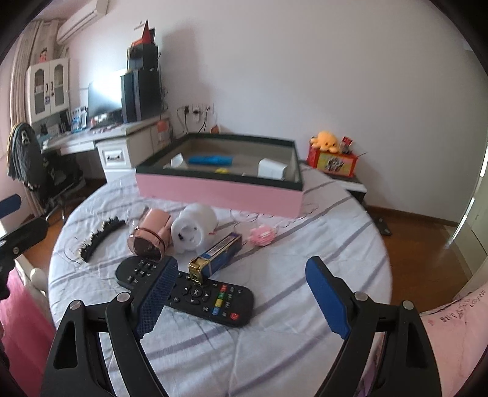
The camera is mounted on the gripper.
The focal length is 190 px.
Question: With pixel columns counted from the left edge, is the orange plush toy's column minus the centre column positive or negative?
Answer: positive

Question: At the same range, which of the orange plush toy or the blue-and-gold pack would return fewer points to a depth camera?
Answer: the blue-and-gold pack

Question: If you nudge a selection box from the blue-and-gold pack to the orange plush toy on this image using arrow keys, do you press right or left?
Answer: right

Question: Would making a life-size cutout of the orange plush toy as large as the pink trinket really is require scaling it up?
Answer: no

Question: Using screen coordinates where y increases downward, is the dy needed to move a cursor from the orange plush toy to the blue-and-gold pack negative or positive?
Answer: positive

Question: Sweeping your gaze down the frame from its upper edge, which would you notice first, the blue-and-gold pack or the orange plush toy?
Answer: the orange plush toy

